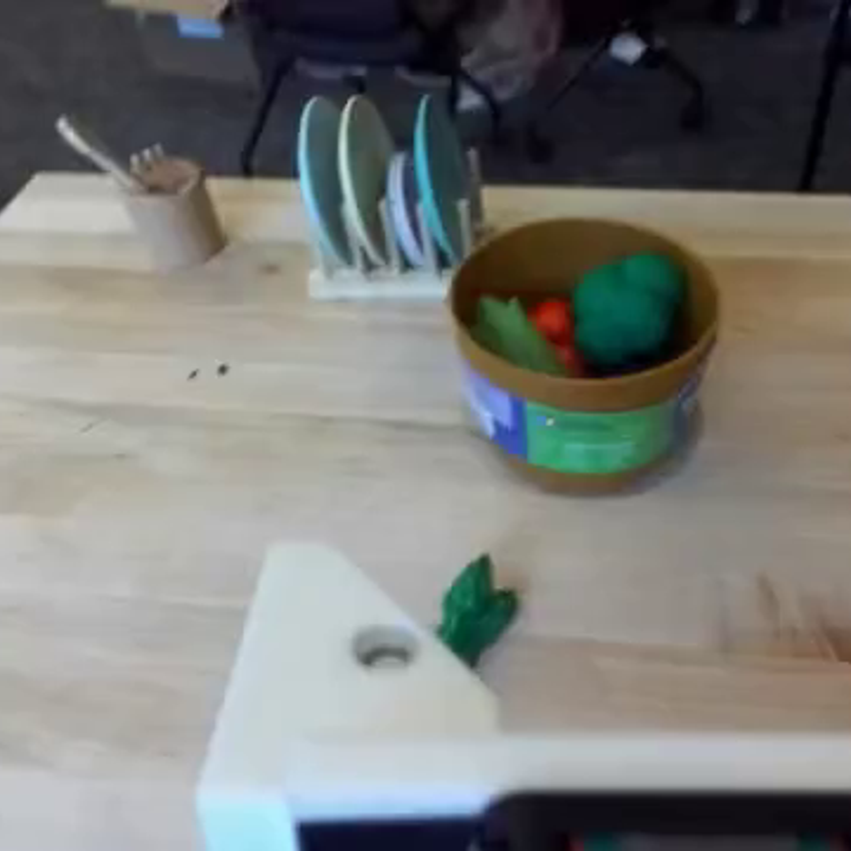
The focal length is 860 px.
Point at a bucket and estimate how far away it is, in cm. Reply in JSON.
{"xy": [587, 358], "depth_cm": 46.2}
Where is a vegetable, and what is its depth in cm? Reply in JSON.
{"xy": [473, 611], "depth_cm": 40.2}
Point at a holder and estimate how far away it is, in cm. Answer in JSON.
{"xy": [173, 216], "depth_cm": 60.8}
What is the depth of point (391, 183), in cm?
55.7
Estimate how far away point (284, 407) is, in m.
0.532
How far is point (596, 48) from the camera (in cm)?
274.4
